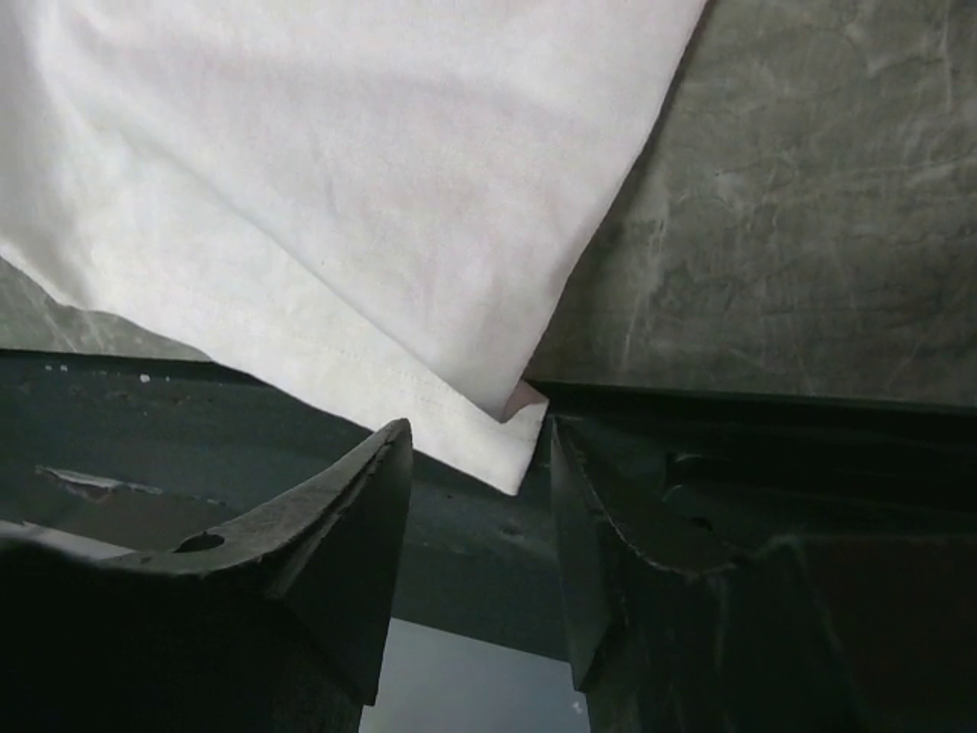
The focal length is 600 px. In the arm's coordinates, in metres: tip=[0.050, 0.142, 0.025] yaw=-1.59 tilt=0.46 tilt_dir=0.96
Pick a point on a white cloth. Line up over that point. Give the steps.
White cloth: at (347, 197)
Spot straight below the gripper: (509, 391)
Offset right in the image ≈ -0.038 m
Offset up in the image ≈ 0.052 m
Image right, in the arm's axes = (cos(yaw), sin(yaw)) = (cos(-1.59), sin(-1.59)) = (-0.019, -1.000)
Image up, in the arm's axes = (-sin(yaw), cos(yaw)) = (1.000, -0.019)
Move = offset right × image right + offset up × image up = -0.038 × (-0.019, -1.000) + 0.052 × (1.000, -0.019) = (0.053, 0.037) m
New position = tip + move = (0.050, 0.142) + (0.053, 0.037) = (0.103, 0.179) m
Length of the move = √(0.053² + 0.037²) = 0.065 m
Lined up already (within 0.02 m)? 0.065 ≥ 0.02, so no
